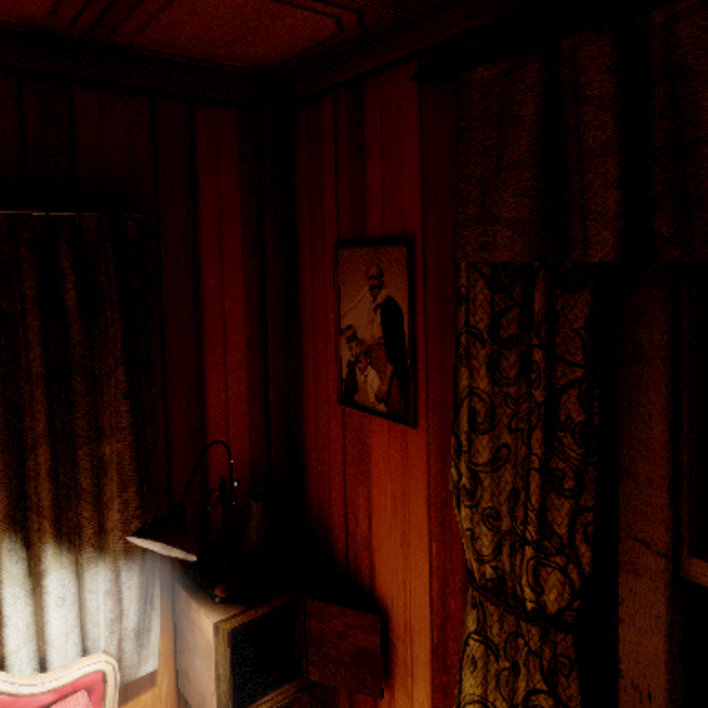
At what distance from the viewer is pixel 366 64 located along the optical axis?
6.48ft

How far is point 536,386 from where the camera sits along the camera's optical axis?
143 cm

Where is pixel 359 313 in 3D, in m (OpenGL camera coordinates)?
(0.02, 0.16, -2.18)

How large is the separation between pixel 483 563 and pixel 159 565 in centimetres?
127

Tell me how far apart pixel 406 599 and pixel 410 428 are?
620mm

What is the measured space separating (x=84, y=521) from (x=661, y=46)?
2.19m

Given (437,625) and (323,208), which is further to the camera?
(323,208)

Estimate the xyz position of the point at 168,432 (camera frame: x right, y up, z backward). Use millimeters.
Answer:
(-734, -294, -2332)

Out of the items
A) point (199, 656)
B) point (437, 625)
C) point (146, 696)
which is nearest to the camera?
point (437, 625)

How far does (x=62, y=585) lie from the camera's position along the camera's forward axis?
2060 millimetres

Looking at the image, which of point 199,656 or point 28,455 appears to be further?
point 199,656

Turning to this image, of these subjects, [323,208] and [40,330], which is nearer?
[40,330]

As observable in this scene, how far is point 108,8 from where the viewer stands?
161 cm

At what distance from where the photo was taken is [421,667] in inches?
85.8

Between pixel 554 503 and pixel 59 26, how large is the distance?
2.02 meters

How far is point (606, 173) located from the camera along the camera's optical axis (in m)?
1.16

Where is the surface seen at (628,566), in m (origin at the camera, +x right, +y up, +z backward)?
(0.64, -0.49, -1.47)

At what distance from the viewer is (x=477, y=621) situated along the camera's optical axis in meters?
1.72

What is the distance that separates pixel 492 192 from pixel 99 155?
1.45 metres

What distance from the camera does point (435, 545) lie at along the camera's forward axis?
6.68ft

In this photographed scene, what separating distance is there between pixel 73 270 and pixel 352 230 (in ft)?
3.24

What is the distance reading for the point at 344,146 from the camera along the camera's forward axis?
83.8 inches

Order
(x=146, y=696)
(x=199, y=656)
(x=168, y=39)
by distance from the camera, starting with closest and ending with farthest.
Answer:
(x=168, y=39) < (x=199, y=656) < (x=146, y=696)
